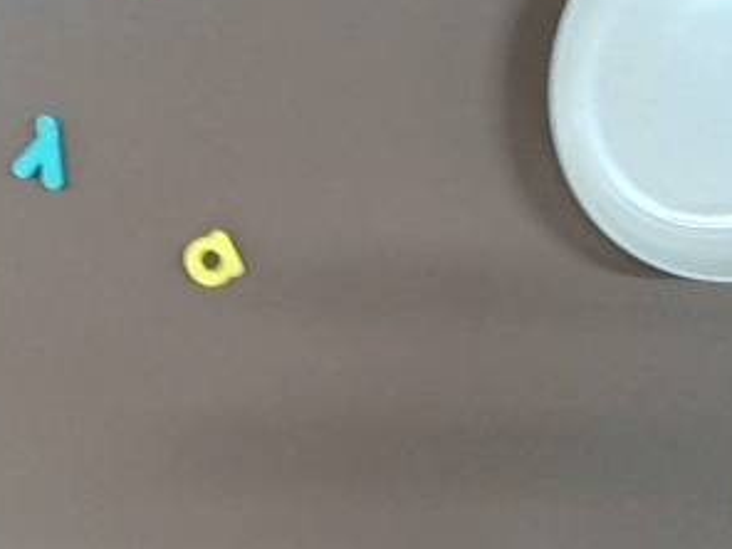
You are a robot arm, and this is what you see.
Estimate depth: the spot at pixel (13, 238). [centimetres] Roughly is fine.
approx. 46 cm
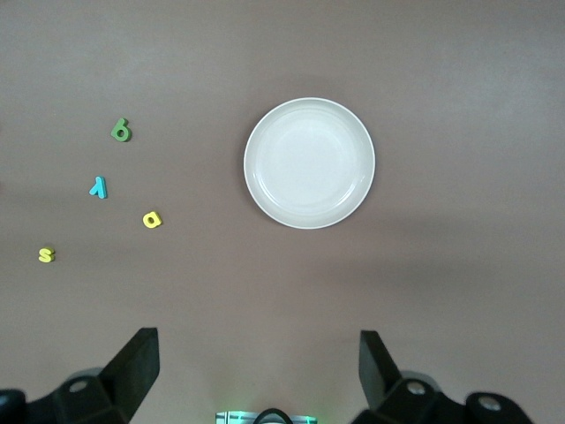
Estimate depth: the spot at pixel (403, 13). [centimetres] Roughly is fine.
approx. 49 cm
